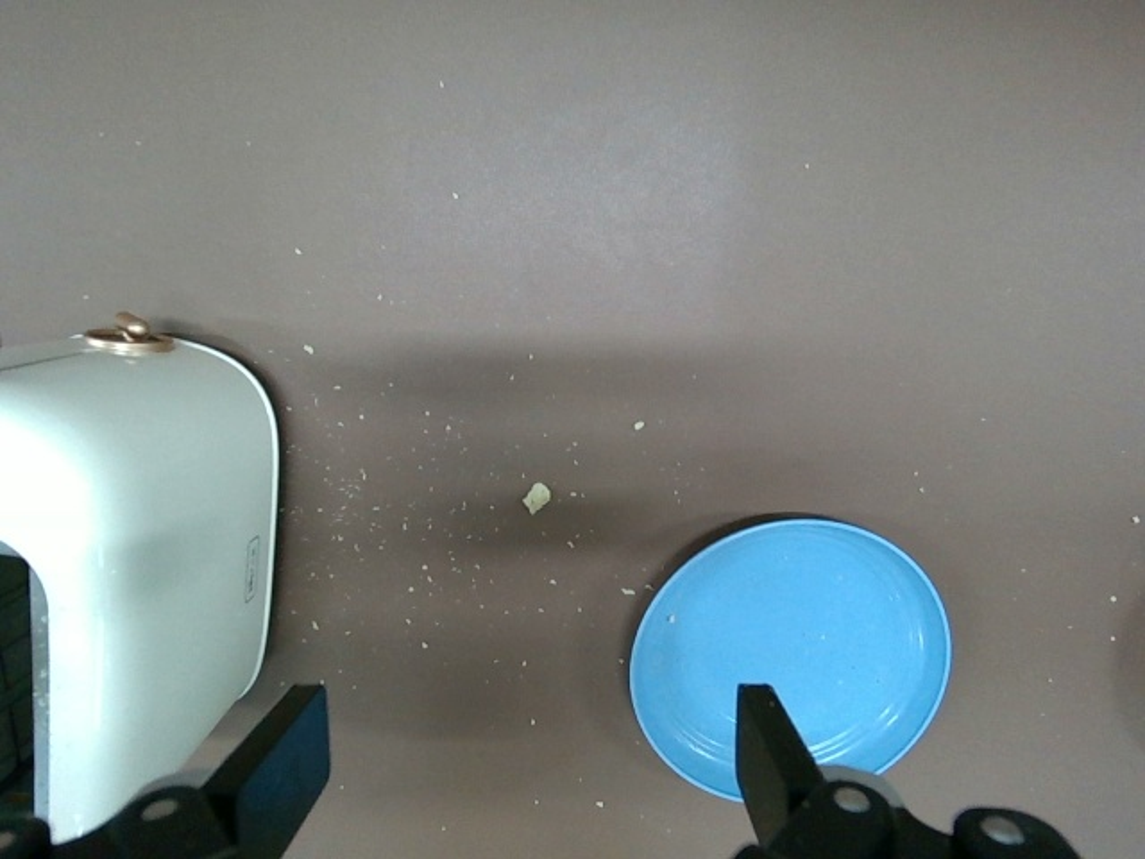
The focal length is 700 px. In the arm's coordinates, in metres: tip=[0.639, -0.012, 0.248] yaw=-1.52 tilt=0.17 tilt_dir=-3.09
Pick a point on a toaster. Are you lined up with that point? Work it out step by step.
Toaster: pixel (140, 433)
Going straight down, the gripper lands at: (560, 430)
Error right in the picture ~ -0.170 m
Error up in the picture ~ 0.034 m
Picture right, in the arm's axes = (cos(yaw), sin(yaw)) = (cos(-1.52), sin(-1.52)) = (0.051, -0.999)
Picture up, in the arm's axes = (-sin(yaw), cos(yaw)) = (0.999, 0.051)
Move = error right * picture right + error up * picture up = -0.170 * (0.051, -0.999) + 0.034 * (0.999, 0.051) = (0.025, 0.172) m
Goal = tip + move = (0.639, -0.012) + (0.025, 0.172) = (0.664, 0.160) m
Length of the move = sqrt(0.025**2 + 0.172**2) = 0.174 m
Lined up (within 0.02 m)? 0.174 >= 0.02, so no
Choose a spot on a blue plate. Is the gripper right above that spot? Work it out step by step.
Blue plate: pixel (809, 607)
Going straight down, the gripper lands at: (560, 430)
Error right in the picture ~ 0.152 m
Error up in the picture ~ -0.117 m
Picture right, in the arm's axes = (cos(yaw), sin(yaw)) = (cos(-1.52), sin(-1.52)) = (0.051, -0.999)
Picture up, in the arm's axes = (-sin(yaw), cos(yaw)) = (0.999, 0.051)
Move = error right * picture right + error up * picture up = 0.152 * (0.051, -0.999) + (-0.117) * (0.999, 0.051) = (-0.109, -0.158) m
Goal = tip + move = (0.639, -0.012) + (-0.109, -0.158) = (0.530, -0.170) m
Length of the move = sqrt((-0.109)**2 + (-0.158)**2) = 0.192 m
Lined up (within 0.02 m)? 0.192 >= 0.02, so no
